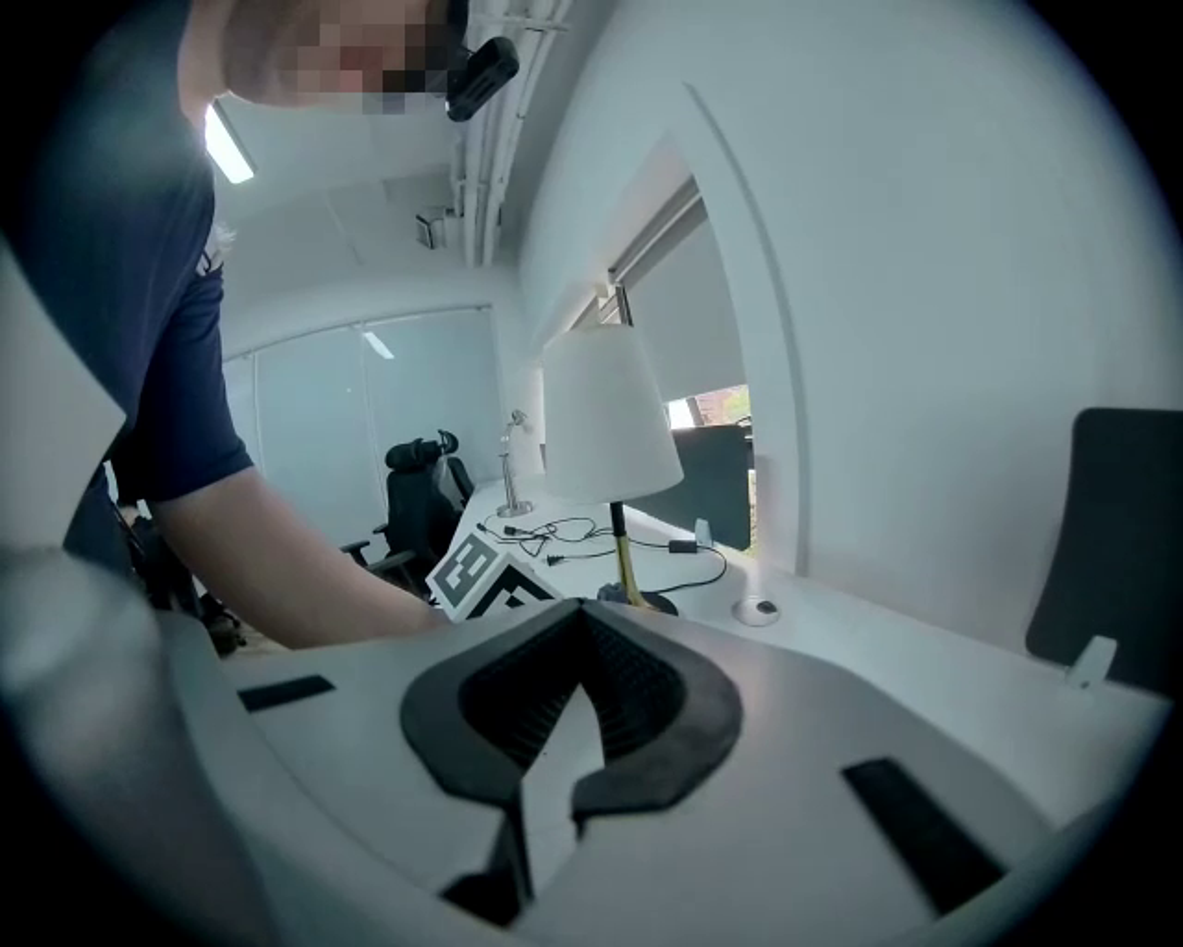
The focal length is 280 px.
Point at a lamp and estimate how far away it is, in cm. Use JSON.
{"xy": [605, 424], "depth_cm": 25.9}
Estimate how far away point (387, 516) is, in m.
2.05
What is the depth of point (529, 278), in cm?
188.7
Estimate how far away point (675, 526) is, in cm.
67.3
